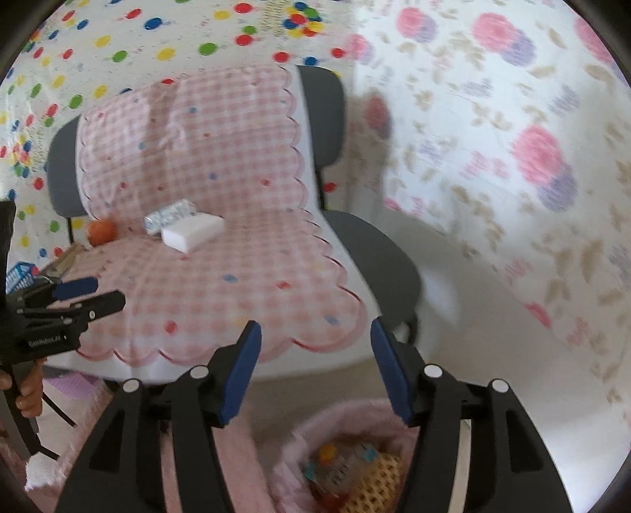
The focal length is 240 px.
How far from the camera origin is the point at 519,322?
0.354 m

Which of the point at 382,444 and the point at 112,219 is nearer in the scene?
the point at 382,444

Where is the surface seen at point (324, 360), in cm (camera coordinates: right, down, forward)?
(1.0, 9.7, 23.8)

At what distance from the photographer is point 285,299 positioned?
284mm

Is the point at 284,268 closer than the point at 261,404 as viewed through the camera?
Yes

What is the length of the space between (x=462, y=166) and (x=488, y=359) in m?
0.449

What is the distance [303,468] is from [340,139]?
0.668 meters

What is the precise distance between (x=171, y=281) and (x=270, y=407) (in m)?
0.479

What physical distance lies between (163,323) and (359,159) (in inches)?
29.61

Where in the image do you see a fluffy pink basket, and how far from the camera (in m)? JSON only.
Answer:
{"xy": [355, 418], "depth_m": 0.365}

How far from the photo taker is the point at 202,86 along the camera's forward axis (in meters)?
0.376

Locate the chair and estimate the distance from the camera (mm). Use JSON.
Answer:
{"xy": [379, 253], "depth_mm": 361}

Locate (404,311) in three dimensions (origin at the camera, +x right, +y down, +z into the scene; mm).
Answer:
(111, 56, 282)

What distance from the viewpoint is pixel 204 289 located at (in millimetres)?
289

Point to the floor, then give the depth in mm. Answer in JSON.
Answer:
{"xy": [446, 300], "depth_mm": 559}

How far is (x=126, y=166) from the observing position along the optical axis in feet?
1.230

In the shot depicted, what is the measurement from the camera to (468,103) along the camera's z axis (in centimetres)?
34.3

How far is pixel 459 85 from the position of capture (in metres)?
0.340

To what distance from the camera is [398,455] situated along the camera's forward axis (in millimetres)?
336
